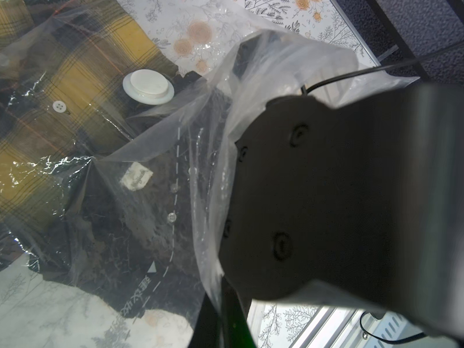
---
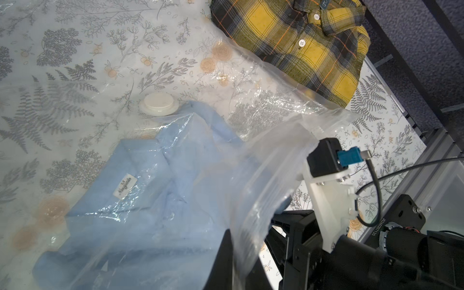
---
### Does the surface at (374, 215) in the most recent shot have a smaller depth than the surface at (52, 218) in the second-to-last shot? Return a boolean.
false

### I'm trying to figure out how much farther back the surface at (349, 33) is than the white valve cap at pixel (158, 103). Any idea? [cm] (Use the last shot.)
5.8 cm

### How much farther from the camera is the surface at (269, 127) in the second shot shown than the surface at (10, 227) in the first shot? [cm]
11.5 cm

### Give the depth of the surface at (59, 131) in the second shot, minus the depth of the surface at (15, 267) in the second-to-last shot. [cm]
3.5 cm

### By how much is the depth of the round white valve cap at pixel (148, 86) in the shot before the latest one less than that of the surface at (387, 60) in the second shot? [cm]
17.4 cm

